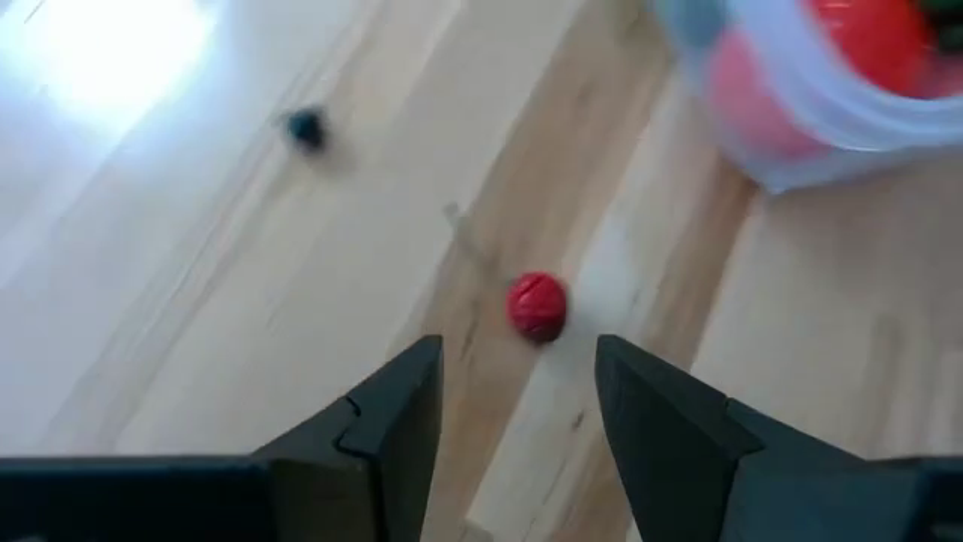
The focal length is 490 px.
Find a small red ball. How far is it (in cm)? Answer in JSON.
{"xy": [537, 306], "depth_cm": 14.9}
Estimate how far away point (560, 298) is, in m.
0.152
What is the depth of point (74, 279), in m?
0.169
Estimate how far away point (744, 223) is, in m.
0.166
